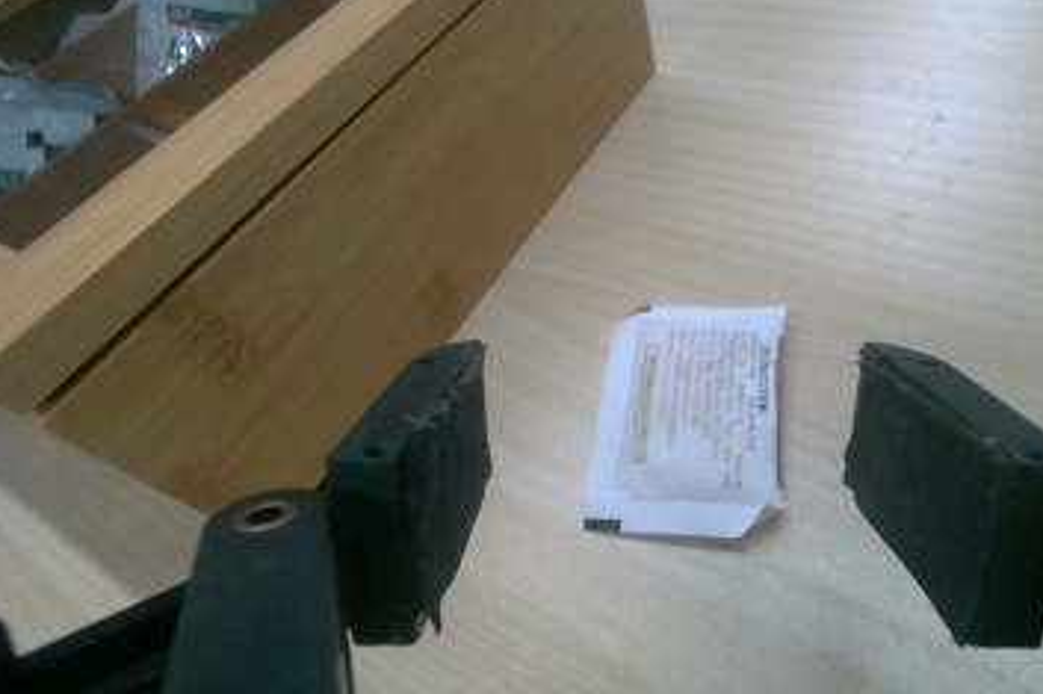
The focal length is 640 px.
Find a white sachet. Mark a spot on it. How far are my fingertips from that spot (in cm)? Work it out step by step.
Where the fingertips would meet: pixel (661, 377), depth ≈ 11.2 cm
White sachet: pixel (695, 417), depth ≈ 16.7 cm
Forward = object depth - fingertip depth = 16.7 - 11.2 = 5.5 cm
Right of the fingertips ≈ 1.3 cm
Down from the fingertips ≈ 1.4 cm
Straight-line distance = √(forward² + right² + down²) = √(5.5² + 1.3² + 1.4²) = 5.8 cm
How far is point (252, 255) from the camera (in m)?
0.141
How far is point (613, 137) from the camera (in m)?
0.252
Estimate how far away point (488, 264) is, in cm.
21.3
